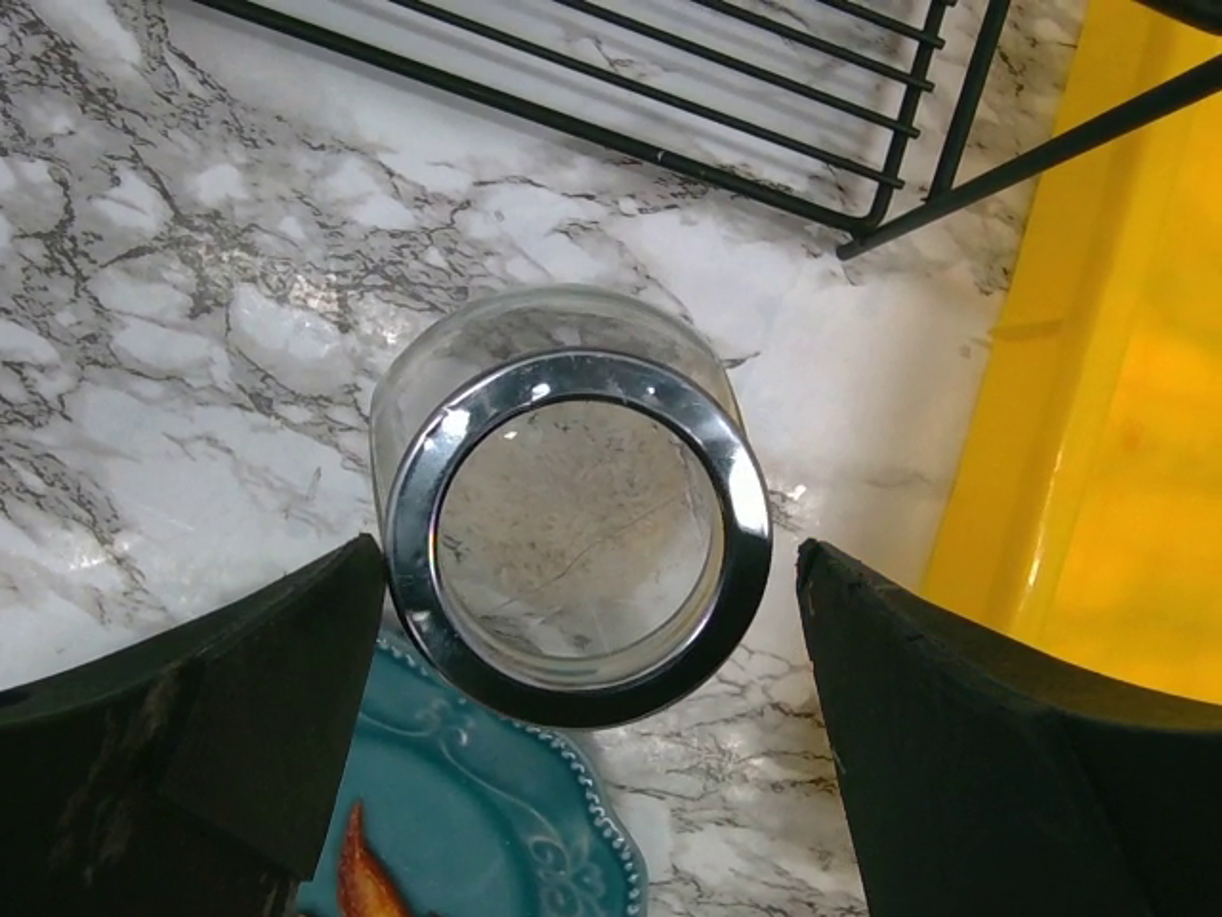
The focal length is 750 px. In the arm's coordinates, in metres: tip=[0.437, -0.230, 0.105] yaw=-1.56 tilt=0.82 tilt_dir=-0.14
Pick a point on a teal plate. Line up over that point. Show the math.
Teal plate: at (489, 820)
Spot straight below the gripper: (552, 510)
Error right in the picture ≈ -0.021 m
Error up in the picture ≈ -0.095 m
Picture right, in the arm's axes = (cos(yaw), sin(yaw)) = (cos(-1.56), sin(-1.56)) = (0.011, -1.000)
Picture up, in the arm's axes = (-sin(yaw), cos(yaw)) = (1.000, 0.011)
Move = error right × picture right + error up × picture up = -0.021 × (0.011, -1.000) + (-0.095) × (1.000, 0.011) = (-0.095, 0.020) m
Goal = tip + move = (0.437, -0.230) + (-0.095, 0.020) = (0.342, -0.210) m
Distance to move = √((-0.095)² + 0.020²) = 0.097 m
Lined up to begin with (within 0.02 m)? 0.097 ≥ 0.02, so no
